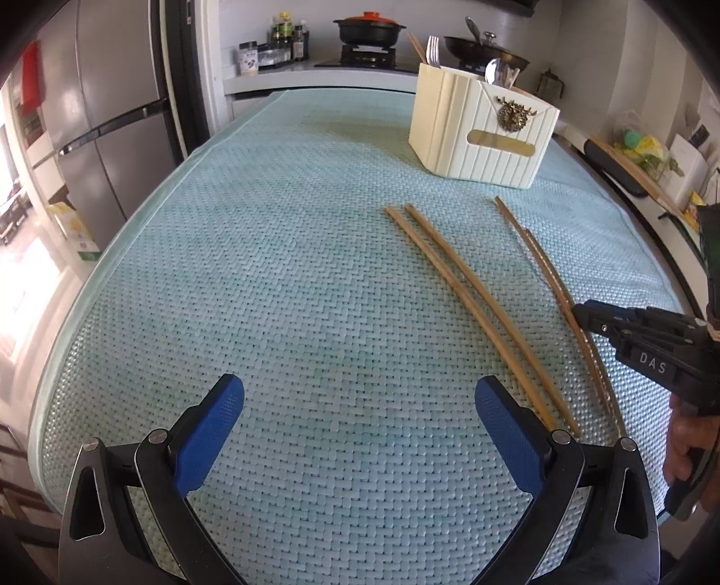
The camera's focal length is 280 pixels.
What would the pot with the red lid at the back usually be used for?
Cooking food
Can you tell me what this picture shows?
A handheld gripper's view of a kitchen table with a woven light blue-green cover, where thin wooden sticks lie near a cream utensil box and a second gripper reaches in from the right.
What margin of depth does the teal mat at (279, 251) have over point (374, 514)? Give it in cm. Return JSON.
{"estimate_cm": 10.1}
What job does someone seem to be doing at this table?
Handling chopsticks with grippers
